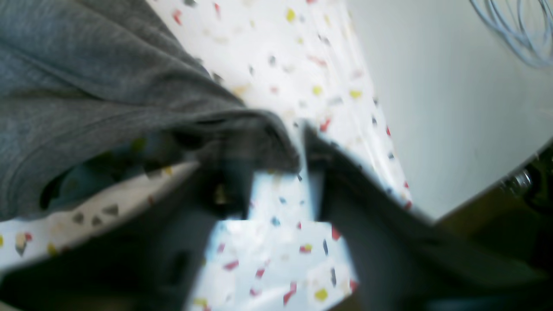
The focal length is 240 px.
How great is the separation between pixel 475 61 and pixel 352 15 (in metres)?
0.16

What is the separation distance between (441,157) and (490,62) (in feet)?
0.43

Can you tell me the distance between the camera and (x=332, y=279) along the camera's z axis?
0.729ft

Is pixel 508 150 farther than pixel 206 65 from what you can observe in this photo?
Yes

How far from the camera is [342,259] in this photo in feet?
0.74

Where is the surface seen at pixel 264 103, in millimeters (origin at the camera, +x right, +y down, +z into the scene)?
(-10, -45, 203)

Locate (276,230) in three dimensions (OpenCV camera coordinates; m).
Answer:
(0.000, 0.065, 0.209)

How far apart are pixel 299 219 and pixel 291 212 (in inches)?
0.40

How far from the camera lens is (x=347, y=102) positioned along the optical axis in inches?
8.75

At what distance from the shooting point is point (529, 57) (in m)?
0.29

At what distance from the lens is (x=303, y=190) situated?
0.21 metres

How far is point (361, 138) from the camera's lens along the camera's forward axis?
0.23 metres

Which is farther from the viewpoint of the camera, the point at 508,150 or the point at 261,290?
the point at 508,150

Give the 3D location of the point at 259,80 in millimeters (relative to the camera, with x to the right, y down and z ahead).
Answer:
(-14, -65, 202)

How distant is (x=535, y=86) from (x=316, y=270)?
1.167 feet

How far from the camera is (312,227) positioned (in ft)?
0.71

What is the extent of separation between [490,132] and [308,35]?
0.794 feet

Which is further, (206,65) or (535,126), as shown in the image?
(535,126)

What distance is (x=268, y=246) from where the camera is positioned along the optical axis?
0.681 ft

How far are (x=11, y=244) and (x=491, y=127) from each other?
43.7 centimetres

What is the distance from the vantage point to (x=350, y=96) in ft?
0.73
